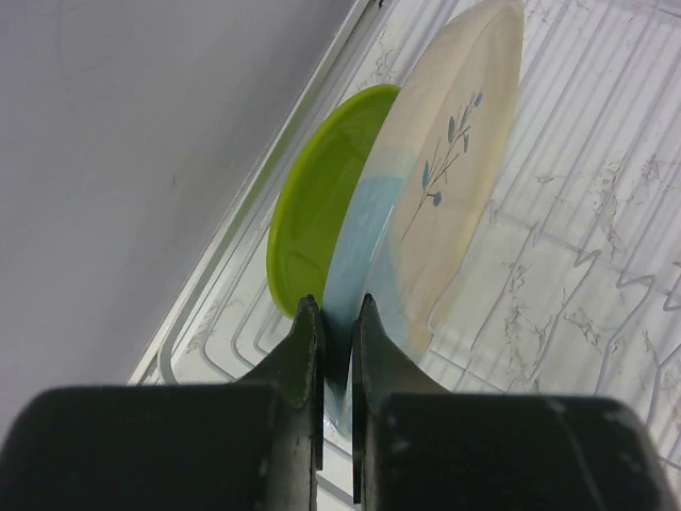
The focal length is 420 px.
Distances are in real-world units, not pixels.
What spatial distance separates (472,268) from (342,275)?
0.220 meters

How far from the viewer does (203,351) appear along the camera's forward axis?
340 millimetres

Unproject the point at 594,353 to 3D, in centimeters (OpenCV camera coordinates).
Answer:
(17.6, 6.9, 29.3)

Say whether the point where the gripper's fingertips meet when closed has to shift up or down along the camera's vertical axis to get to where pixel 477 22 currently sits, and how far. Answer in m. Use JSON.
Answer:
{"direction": "up", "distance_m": 0.097}

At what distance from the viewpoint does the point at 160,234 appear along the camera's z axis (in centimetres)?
32.1

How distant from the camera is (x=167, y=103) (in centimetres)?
26.1

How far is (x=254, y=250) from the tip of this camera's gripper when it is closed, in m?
0.211

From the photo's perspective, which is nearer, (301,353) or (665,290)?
(301,353)

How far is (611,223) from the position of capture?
303 mm

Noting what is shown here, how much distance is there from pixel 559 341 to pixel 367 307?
0.762 ft

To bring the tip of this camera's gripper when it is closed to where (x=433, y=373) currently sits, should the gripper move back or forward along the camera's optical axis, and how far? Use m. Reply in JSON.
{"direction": "forward", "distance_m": 0.161}

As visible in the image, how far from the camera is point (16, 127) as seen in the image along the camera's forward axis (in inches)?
7.49

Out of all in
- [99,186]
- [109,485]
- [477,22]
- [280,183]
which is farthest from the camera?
[280,183]

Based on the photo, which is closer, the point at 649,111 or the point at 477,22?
the point at 477,22

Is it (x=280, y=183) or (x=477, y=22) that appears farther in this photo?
(x=280, y=183)

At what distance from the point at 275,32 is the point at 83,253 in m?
0.209

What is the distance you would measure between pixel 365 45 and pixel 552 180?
0.633 ft

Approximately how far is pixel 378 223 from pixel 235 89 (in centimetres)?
24.5

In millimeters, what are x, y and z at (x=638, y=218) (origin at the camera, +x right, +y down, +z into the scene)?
(213, -28, 301)

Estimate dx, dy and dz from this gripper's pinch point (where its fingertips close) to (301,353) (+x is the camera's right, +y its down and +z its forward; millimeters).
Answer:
(-8, 3, -56)

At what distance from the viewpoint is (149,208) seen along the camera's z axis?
295 mm

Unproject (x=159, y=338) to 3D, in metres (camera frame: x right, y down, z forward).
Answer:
(-0.161, 0.069, 0.355)

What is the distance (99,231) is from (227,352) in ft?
0.436

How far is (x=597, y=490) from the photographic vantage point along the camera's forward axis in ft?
0.096

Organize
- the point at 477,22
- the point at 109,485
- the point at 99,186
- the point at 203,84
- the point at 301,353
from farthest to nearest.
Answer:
the point at 203,84 > the point at 99,186 > the point at 477,22 > the point at 301,353 > the point at 109,485

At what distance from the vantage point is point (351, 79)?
1.160 ft

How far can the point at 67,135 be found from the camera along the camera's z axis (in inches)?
8.40
